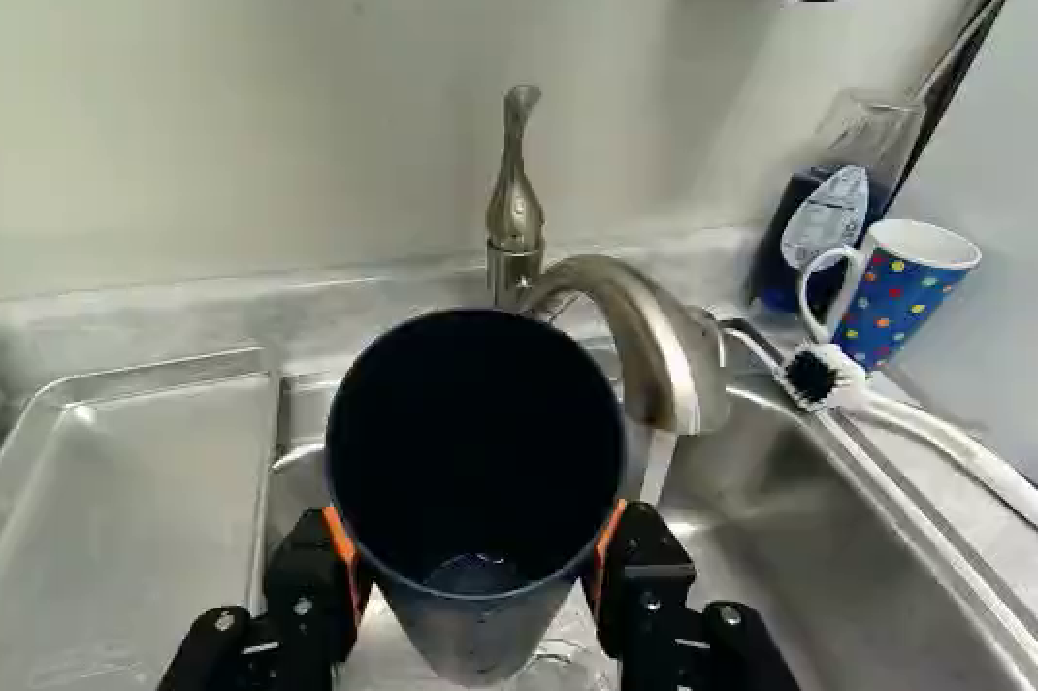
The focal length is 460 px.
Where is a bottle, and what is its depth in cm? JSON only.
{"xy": [835, 197], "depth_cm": 44.4}
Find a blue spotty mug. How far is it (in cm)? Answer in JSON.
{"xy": [908, 264], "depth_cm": 39.6}
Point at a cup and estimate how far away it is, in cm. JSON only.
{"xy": [478, 435], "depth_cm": 18.1}
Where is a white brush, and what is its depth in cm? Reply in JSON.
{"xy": [817, 377], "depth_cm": 44.2}
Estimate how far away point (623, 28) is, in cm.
38.0
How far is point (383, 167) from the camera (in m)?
0.42
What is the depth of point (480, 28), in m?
0.36
